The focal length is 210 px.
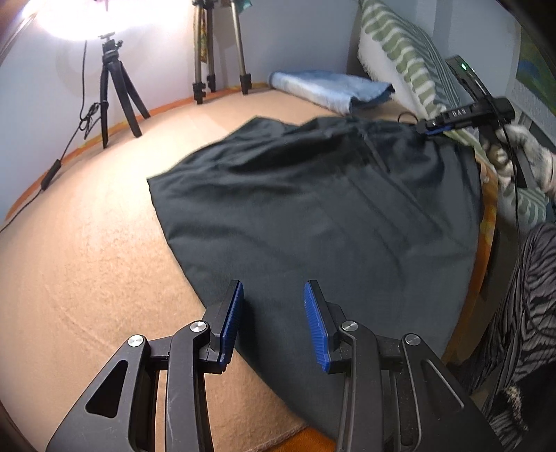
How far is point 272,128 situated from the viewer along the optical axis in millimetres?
228

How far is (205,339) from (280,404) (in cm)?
7.1

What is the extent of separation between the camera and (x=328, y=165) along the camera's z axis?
7.92 inches

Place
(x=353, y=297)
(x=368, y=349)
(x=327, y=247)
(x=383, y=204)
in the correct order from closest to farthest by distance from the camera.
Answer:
(x=368, y=349)
(x=353, y=297)
(x=327, y=247)
(x=383, y=204)

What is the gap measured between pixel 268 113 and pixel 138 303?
33.3 centimetres

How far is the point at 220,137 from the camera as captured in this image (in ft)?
0.873

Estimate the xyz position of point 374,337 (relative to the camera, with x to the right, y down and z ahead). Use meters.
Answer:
(0.038, 0.040, 0.066)

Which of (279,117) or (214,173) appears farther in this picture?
(279,117)

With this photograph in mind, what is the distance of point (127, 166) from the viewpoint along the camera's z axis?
0.754ft

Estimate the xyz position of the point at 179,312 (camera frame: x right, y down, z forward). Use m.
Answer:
(-0.063, 0.055, 0.125)

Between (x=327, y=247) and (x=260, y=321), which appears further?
(x=327, y=247)

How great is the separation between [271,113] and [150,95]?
0.299m

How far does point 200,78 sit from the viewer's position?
1.078ft

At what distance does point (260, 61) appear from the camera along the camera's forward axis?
0.443 metres

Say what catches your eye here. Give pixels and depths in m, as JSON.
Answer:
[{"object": "black tripod", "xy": [120, 87], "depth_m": 0.217}, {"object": "dark grey fabric pants", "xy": [330, 209], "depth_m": 0.173}]

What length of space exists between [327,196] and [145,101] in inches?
18.36

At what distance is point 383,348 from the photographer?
64 millimetres

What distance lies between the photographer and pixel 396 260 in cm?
14.5
